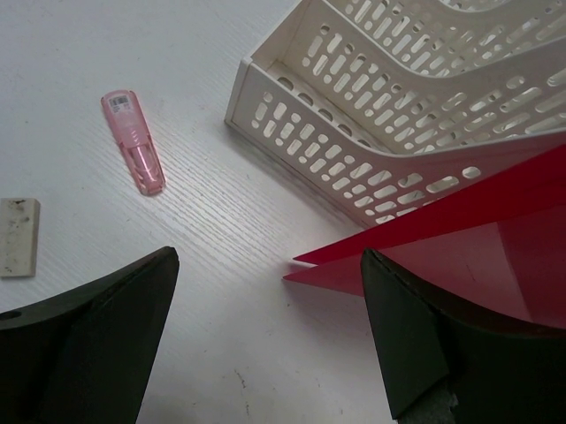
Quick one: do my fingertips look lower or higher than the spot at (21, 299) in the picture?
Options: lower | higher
higher
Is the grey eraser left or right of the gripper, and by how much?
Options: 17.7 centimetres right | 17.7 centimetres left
17.7 centimetres left
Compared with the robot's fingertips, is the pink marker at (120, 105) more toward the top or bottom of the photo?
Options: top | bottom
top
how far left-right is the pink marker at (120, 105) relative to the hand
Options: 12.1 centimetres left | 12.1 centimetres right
12.1 centimetres left
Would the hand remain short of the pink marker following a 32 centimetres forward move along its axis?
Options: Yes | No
No
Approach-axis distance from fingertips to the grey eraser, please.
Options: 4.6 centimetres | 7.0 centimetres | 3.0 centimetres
7.0 centimetres
